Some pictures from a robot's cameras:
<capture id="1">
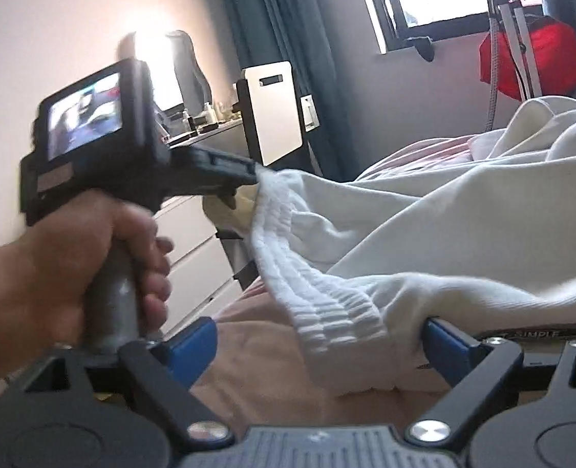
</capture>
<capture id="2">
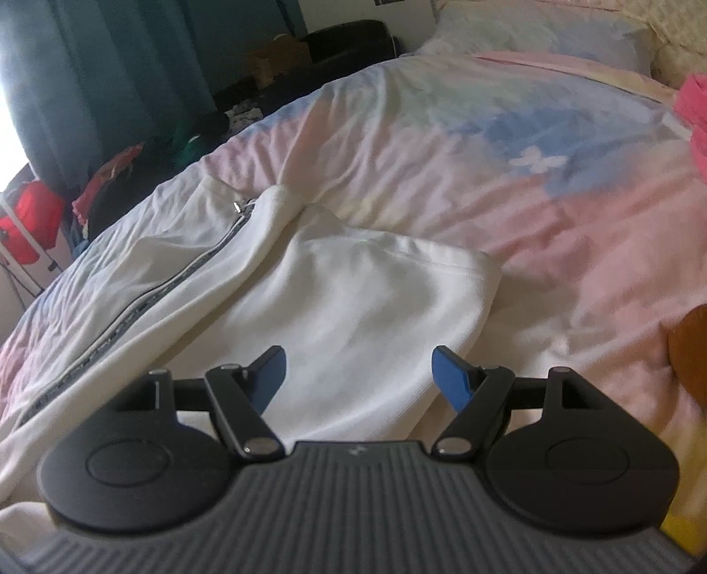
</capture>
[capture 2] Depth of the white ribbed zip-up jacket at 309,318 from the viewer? 24.1 cm
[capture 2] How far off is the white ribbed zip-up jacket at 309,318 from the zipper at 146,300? 21.7 cm
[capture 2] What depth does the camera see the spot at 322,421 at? 19.2 cm
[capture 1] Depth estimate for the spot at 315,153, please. 193.2 cm
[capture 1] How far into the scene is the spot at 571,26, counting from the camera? 95.9 cm
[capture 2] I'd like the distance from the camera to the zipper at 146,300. 31.5 cm
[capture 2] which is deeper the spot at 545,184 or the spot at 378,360 the spot at 545,184
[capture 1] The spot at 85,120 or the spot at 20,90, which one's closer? the spot at 85,120
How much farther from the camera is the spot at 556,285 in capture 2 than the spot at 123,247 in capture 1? 4.4 cm
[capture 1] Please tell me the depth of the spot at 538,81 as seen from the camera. 93.1 cm
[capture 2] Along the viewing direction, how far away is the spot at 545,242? 25.3 cm
